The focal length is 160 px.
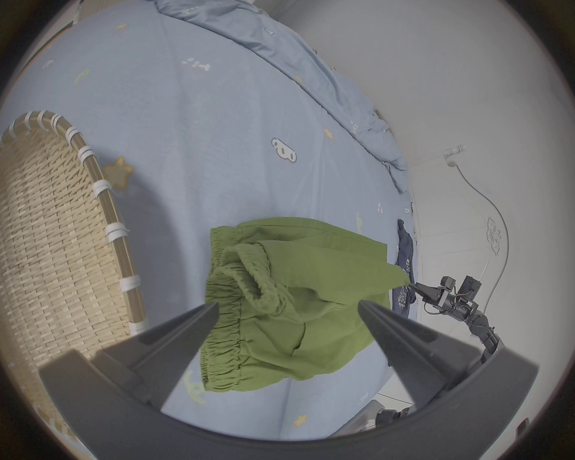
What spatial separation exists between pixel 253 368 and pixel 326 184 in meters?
0.31

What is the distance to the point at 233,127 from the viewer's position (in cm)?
19.0

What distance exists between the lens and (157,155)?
0.13 meters

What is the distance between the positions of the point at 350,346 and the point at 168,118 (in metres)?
0.43

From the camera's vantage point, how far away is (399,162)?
0.67 meters

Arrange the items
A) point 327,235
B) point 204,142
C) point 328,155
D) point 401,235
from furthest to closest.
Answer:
point 401,235 → point 328,155 → point 327,235 → point 204,142

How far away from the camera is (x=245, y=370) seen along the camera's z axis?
0.11 meters

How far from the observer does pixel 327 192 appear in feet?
0.98

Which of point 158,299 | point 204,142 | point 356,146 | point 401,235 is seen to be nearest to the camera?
point 158,299

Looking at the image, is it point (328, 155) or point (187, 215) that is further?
point (328, 155)

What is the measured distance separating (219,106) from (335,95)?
0.41 metres

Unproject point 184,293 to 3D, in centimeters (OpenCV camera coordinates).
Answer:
(-10.2, 6.2, 12.8)

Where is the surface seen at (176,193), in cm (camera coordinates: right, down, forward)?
(-11.6, -3.9, 13.8)

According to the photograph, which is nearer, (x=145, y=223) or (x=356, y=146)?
(x=145, y=223)

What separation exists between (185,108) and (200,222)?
0.16 m

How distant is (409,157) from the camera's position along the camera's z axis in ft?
3.54

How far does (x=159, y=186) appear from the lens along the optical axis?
0.13 metres

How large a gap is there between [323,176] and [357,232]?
153 millimetres

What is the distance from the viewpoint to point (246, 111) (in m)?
0.21

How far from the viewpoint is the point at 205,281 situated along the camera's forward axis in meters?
0.14

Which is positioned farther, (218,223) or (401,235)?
(401,235)

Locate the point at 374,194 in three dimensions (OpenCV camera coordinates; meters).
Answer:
(0.293, -0.121, 0.473)
